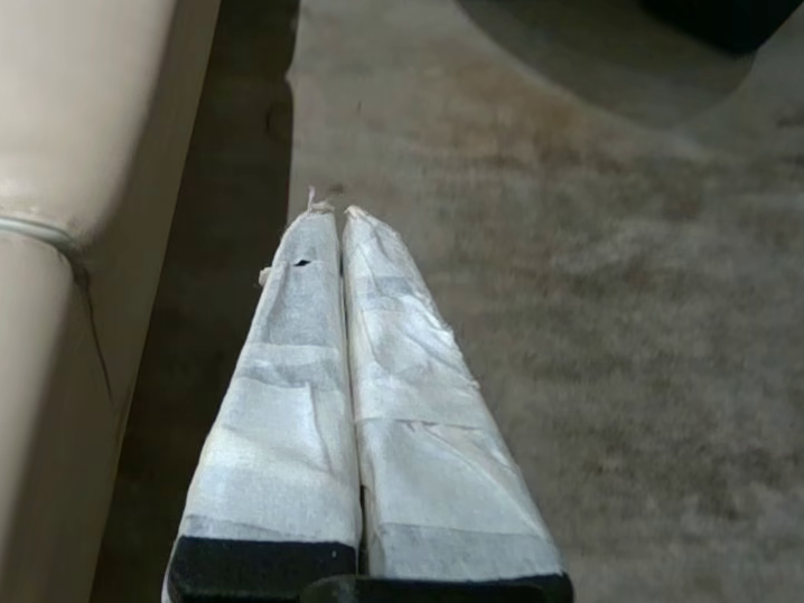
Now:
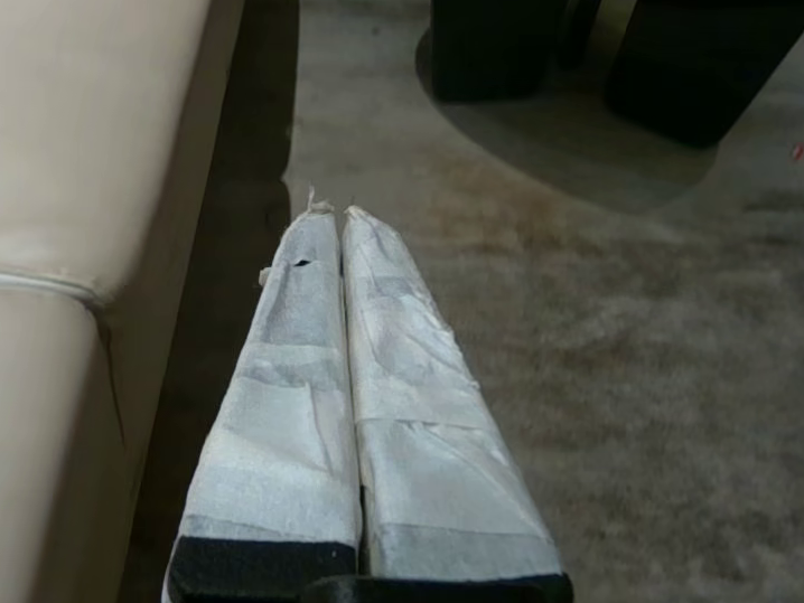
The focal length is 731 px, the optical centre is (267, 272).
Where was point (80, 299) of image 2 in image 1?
[52, 242]
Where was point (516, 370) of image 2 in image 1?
[523, 295]
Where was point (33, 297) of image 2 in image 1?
out of view
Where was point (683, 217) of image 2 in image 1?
[711, 132]
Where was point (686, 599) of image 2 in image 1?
[679, 535]
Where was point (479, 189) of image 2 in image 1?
[496, 95]
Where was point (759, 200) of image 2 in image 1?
[794, 116]
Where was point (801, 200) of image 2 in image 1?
out of view
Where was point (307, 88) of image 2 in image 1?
out of view
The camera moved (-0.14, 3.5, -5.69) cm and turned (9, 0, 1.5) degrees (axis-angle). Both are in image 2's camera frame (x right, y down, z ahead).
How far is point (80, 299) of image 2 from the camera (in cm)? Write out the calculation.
In image 1: (52, 242)
Lens distortion: small
Corrected for the turn = (52, 242) rotated by (-9, 0, -1.5) degrees = (51, 363)
Disparity in y = 363 - 299 = 64 px
Pixels from centre = 363 - 272 = 91 px
Depth = (focal length × move down - pixels from centre × move ahead) / disparity = (731 × 3.5 - 91 × (-5.69)) / 64 = (2558.5 - (-517.79)) / 64 = 3076.29 / 64 = 48.1 cm
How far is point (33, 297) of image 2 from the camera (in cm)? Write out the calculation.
In image 1: out of view, so can't triangulate
Depth by eye ≈ 46.5 cm
